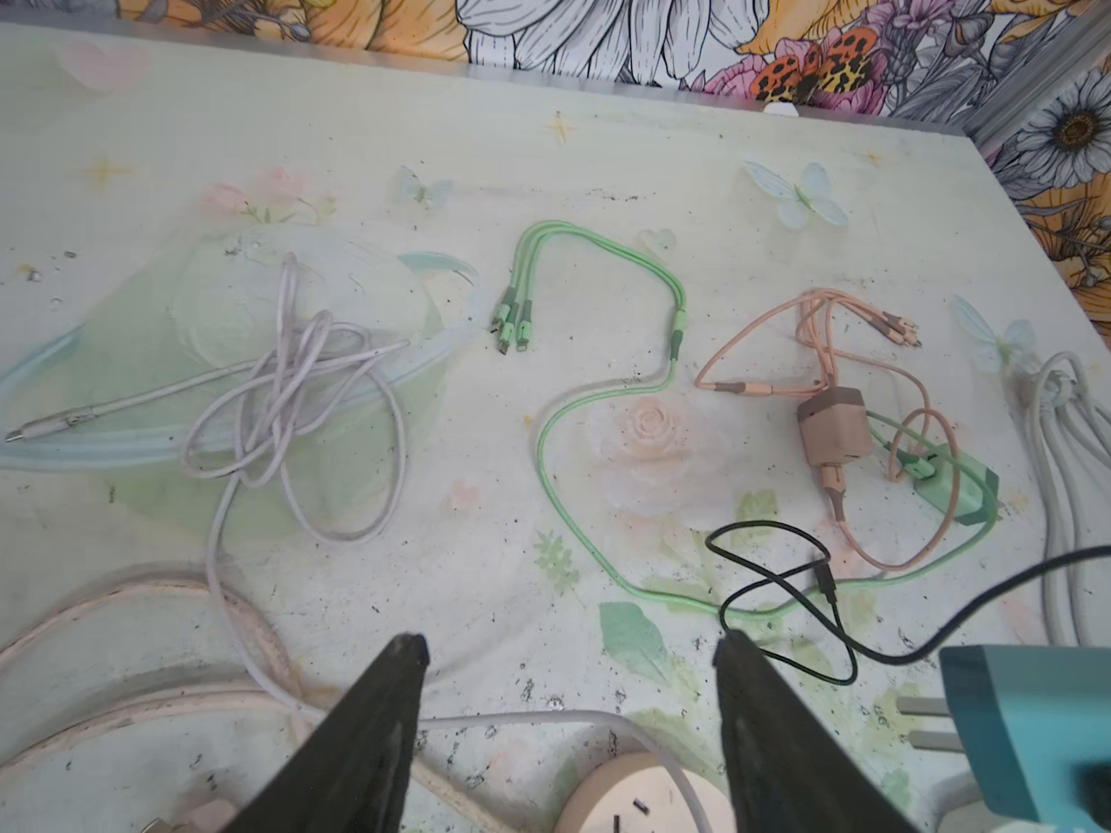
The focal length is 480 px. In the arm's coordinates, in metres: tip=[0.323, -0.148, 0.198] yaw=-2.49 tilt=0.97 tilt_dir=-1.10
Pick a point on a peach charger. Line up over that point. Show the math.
Peach charger: pixel (833, 427)
Where the gripper would land: (477, 660)
Gap right in the picture ≈ 0.233 m
Gap up in the picture ≈ 0.132 m
Picture right, in the arm's axes = (cos(yaw), sin(yaw)) = (cos(-2.49), sin(-2.49)) = (-0.795, -0.606)
Picture up, in the arm's axes = (-sin(yaw), cos(yaw)) = (0.606, -0.795)
Move = gap right * picture right + gap up * picture up = 0.233 * (-0.795, -0.606) + 0.132 * (0.606, -0.795) = (-0.105, -0.246) m
Goal = tip + move = (0.323, -0.148) + (-0.105, -0.246) = (0.218, -0.394) m
Length of the move = sqrt((-0.105)^2 + (-0.246)^2) = 0.267 m
Lined up before the move (within 0.02 m)? 0.267 >= 0.02, so no
